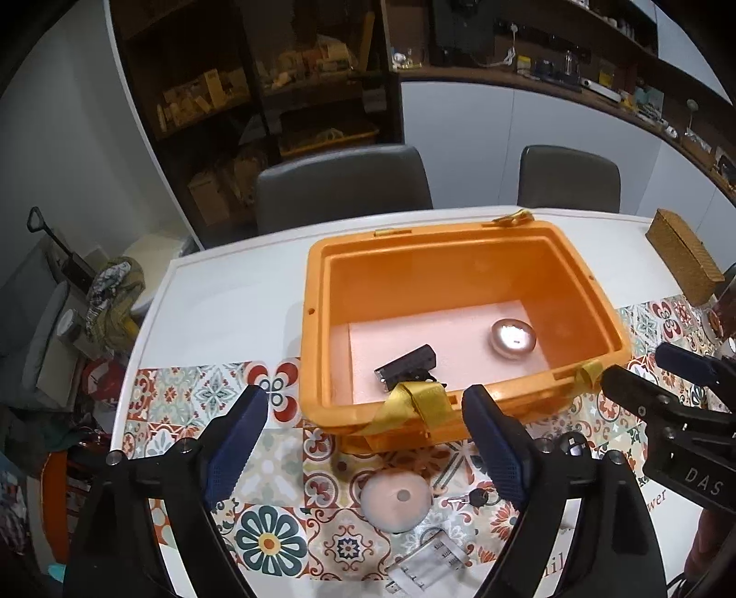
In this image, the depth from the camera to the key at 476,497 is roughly 23.8 centimetres.
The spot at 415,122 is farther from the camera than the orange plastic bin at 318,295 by 45.4 centimetres.
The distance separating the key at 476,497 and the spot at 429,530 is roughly 6.1 centimetres.
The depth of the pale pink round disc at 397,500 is 22.8 centimetres.
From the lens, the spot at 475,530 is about 21.9 centimetres away.
